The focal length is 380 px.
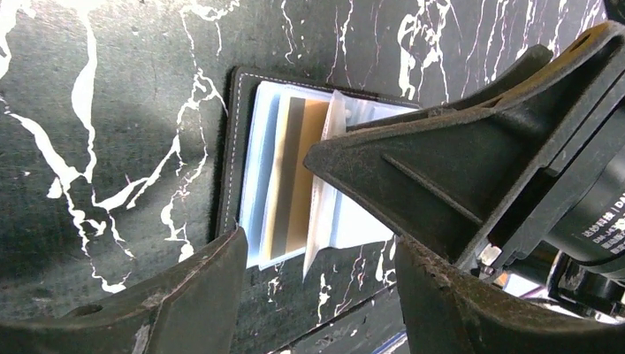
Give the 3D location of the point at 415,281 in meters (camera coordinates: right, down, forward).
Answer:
(0.030, 0.031, 0.111)

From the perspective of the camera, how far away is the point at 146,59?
0.152 metres

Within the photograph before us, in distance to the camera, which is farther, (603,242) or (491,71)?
(491,71)

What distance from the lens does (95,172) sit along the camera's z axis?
0.150 m

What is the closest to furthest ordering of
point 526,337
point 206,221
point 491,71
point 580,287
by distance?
point 526,337 → point 206,221 → point 491,71 → point 580,287

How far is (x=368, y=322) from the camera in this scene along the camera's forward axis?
327mm

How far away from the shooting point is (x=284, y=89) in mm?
194

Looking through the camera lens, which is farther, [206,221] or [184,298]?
[206,221]

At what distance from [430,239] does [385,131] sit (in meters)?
0.048

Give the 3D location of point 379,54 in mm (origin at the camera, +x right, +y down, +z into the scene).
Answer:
(42, -77, 241)

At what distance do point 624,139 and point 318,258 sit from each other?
17.7cm

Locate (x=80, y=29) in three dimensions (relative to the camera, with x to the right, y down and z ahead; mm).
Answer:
(-81, -51, 135)

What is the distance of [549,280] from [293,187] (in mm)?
419

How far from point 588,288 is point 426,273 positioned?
43.8cm

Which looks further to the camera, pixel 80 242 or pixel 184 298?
pixel 80 242

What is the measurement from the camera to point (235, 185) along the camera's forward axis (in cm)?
19.0

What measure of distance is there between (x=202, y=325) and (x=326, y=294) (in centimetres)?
18.8

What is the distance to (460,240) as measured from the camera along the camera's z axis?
0.496 feet

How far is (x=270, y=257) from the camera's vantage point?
0.712 feet

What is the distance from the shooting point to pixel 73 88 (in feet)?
0.454

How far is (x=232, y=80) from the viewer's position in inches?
6.90

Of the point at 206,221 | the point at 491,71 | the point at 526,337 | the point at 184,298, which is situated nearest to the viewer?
the point at 526,337

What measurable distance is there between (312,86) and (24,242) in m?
0.145
